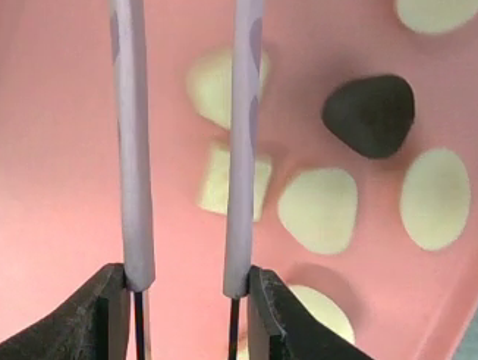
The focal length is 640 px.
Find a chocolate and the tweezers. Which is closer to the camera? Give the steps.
Chocolate: at (371, 115), depth: about 23.2 cm
Tweezers: at (129, 146), depth: about 13.8 cm
Compare the depths: 13.8 < 23.2
Closer to the camera: tweezers
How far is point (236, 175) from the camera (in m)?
0.14
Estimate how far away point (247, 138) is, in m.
0.14
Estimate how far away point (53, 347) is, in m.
0.09
